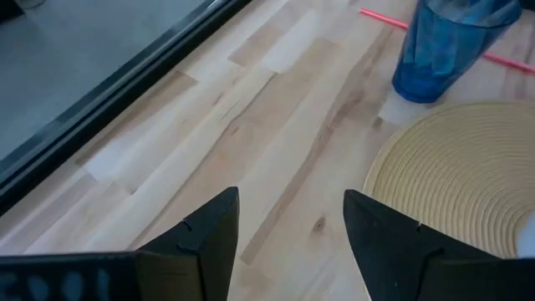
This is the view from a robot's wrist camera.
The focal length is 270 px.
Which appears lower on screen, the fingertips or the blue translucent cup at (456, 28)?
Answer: The fingertips are lower in the camera image.
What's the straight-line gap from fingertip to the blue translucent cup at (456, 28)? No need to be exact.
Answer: About 10 in straight-line.
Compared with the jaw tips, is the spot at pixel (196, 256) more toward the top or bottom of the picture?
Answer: The spot at pixel (196, 256) is nearer the bottom of the picture than the jaw tips.
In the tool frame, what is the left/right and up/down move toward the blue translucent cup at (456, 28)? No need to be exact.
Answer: It's 6 in right and 3 in up.
